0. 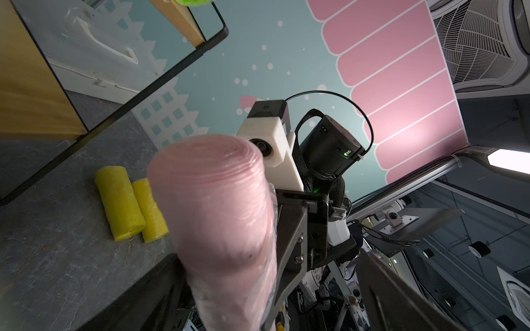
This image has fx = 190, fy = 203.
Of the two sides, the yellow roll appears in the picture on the left.
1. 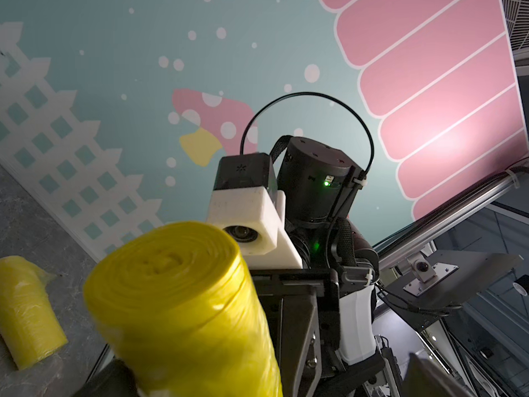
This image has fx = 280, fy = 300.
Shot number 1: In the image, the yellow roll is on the left.
